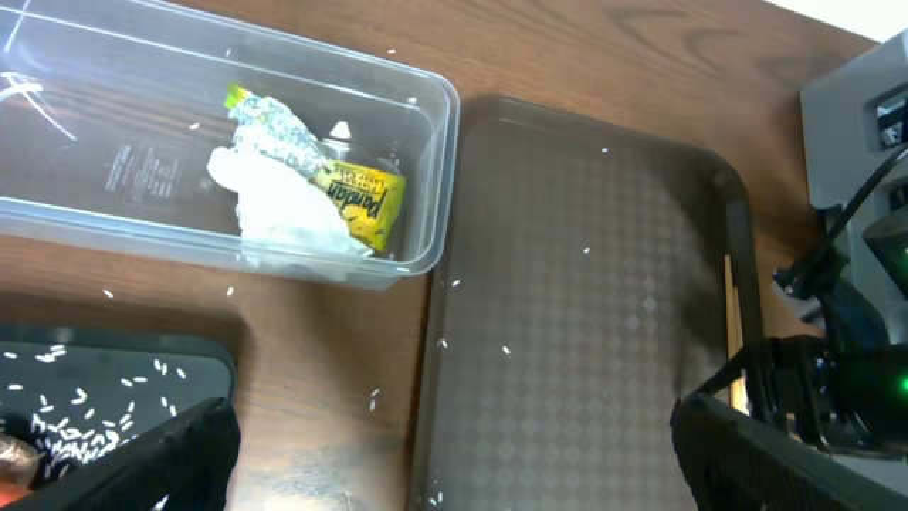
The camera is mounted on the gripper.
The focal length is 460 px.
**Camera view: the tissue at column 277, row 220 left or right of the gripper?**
Hmm, left.

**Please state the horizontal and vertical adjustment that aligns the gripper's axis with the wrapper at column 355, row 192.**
Move the gripper 7.5 centimeters to the left and 3.6 centimeters down.

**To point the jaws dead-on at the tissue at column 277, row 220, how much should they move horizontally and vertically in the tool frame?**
The in-plane displacement from the gripper axis to the tissue at column 277, row 220 amounts to 11.5 centimeters to the left and 3.7 centimeters down.

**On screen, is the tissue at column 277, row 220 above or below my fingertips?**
In the image, the tissue at column 277, row 220 is above the fingertips.

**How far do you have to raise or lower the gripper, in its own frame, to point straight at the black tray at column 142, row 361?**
Shift 11.0 centimeters down.

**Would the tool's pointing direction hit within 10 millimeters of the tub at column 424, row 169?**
No

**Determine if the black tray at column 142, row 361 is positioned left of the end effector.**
Yes

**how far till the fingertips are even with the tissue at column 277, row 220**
The tissue at column 277, row 220: 20.4 centimeters.

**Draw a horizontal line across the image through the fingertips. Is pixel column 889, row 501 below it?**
Yes.

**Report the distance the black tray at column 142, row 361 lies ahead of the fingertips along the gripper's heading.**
Still 15.4 centimeters.

